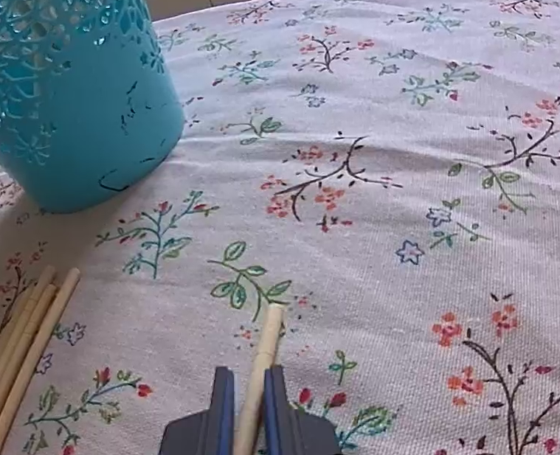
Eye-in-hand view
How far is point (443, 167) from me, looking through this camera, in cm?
around 17.1 cm

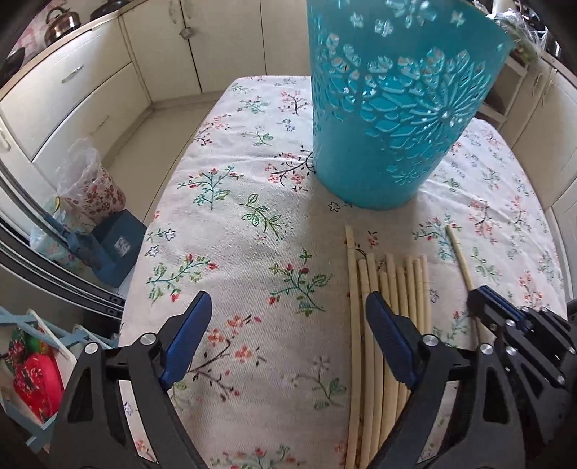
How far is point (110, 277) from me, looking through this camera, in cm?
around 51.7 cm

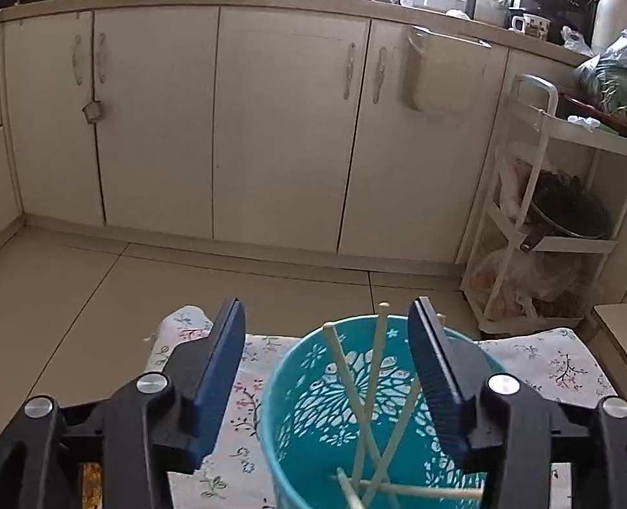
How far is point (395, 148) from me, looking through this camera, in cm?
around 100.5 cm

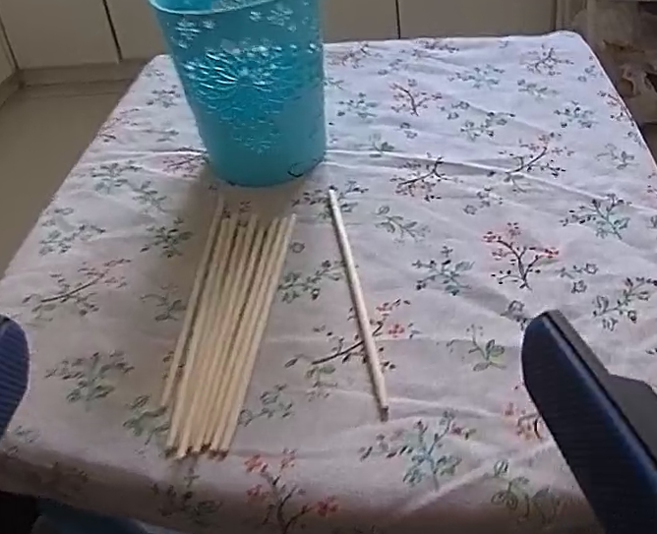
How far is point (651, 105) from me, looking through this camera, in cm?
around 106.7 cm

